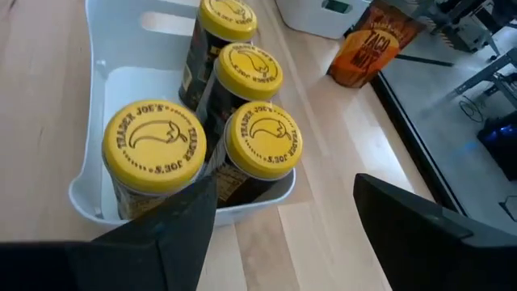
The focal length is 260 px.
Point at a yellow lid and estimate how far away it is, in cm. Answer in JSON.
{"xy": [155, 138], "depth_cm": 12.9}
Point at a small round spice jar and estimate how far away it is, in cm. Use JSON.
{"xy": [257, 153], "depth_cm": 14.8}
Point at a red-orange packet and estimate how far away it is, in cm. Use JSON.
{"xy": [386, 29], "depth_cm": 34.6}
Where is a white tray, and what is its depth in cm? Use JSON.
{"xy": [139, 56], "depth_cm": 27.0}
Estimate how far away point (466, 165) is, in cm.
201.2
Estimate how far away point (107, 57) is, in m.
0.250
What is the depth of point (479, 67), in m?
3.185
